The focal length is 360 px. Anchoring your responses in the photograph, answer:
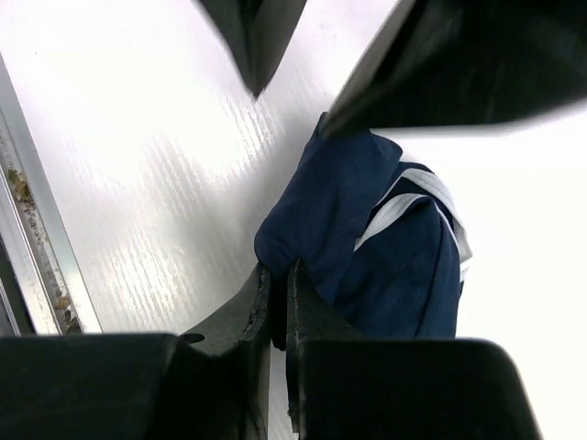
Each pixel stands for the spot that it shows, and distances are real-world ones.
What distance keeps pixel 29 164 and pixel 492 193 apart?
215 mm

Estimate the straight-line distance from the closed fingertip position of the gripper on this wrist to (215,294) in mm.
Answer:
33

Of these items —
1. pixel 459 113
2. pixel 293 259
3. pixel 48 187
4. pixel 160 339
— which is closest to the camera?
pixel 160 339

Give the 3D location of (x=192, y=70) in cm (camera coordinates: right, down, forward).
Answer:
(-4.9, -7.2, 17.0)

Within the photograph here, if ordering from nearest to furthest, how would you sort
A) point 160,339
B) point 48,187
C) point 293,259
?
point 160,339 → point 293,259 → point 48,187

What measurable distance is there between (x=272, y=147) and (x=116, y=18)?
96mm

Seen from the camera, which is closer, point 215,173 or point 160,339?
point 160,339

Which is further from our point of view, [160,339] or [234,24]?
[234,24]

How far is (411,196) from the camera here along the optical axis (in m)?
0.158

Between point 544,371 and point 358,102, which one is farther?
point 544,371

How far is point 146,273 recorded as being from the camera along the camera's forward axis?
15.7 cm

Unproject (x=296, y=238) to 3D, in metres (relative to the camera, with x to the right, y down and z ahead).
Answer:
(0.001, 0.006, 0.135)

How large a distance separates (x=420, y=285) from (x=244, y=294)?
0.264ft

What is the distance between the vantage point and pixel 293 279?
0.119m

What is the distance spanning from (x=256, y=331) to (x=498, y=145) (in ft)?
0.528

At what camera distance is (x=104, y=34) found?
169 mm

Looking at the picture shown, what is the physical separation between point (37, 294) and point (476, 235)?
0.652 ft

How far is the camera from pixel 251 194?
16.5 centimetres

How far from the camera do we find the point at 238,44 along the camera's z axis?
9.2 cm

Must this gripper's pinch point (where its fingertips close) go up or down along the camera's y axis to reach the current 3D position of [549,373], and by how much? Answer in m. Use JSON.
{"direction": "down", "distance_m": 0.051}

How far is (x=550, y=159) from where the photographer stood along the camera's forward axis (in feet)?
0.592

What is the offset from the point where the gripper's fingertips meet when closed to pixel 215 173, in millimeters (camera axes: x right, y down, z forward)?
(-31, -41, 16)

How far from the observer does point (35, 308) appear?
0.152 metres

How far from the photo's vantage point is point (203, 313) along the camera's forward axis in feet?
0.516

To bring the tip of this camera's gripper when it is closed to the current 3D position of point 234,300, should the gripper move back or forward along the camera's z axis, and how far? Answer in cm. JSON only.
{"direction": "back", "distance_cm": 4.7}

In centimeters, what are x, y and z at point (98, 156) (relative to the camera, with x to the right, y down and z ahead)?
(-8.9, -3.0, 16.2)

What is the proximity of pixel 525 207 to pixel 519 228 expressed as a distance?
0.011 meters
